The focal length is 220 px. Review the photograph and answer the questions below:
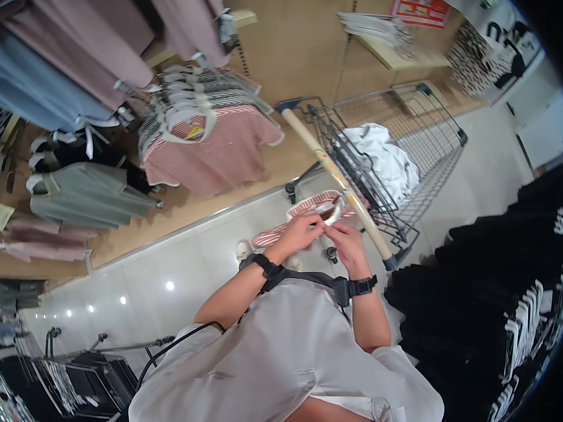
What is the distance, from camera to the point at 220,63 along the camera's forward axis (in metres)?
0.336

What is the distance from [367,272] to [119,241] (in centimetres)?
176.7

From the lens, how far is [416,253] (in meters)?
1.375

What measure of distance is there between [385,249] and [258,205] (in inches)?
42.31

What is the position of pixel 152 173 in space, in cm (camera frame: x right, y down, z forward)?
(-51.3, -15.2, 74.4)

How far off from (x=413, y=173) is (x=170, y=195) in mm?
1436

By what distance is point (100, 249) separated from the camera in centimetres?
135.6

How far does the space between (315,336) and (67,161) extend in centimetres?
94.7

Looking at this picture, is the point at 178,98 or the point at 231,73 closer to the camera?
the point at 178,98

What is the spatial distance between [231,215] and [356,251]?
110.9 cm

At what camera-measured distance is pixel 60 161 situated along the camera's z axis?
1.522ft

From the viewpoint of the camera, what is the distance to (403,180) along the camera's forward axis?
0.866 meters

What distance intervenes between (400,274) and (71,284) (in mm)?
3027

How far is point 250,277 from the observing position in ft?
1.367

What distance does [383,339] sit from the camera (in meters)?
0.379

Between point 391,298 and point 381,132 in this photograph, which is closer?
point 381,132

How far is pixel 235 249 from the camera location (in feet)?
4.520

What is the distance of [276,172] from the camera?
1.397 m

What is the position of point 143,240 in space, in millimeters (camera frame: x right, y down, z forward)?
(-1049, 228, 1404)

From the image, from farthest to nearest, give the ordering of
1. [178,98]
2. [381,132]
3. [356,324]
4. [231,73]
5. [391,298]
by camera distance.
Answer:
1. [391,298]
2. [381,132]
3. [231,73]
4. [178,98]
5. [356,324]

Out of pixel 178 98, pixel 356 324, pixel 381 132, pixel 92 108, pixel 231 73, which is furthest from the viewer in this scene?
pixel 381 132

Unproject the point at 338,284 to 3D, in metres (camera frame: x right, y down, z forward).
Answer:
(0.129, 0.163, 0.450)

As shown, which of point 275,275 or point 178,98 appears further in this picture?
point 178,98
